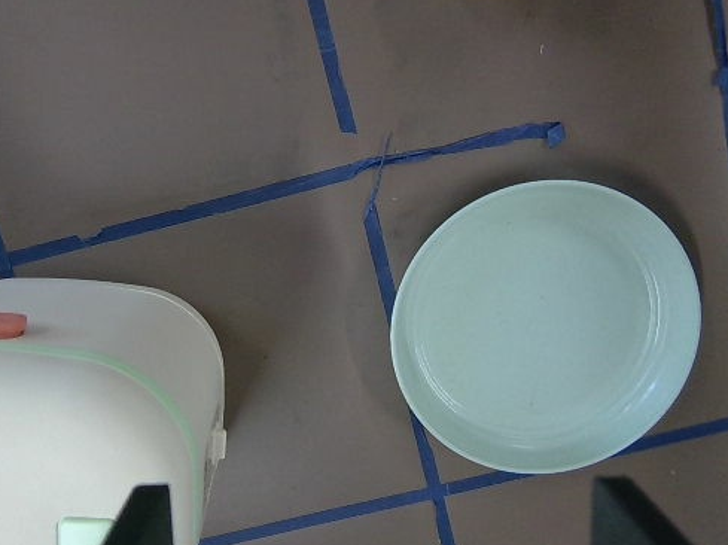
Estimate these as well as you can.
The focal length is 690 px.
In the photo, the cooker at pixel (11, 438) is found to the left of the gripper.
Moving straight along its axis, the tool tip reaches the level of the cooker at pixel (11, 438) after 128 millimetres.
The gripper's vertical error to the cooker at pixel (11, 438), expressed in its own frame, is 35 millimetres down.
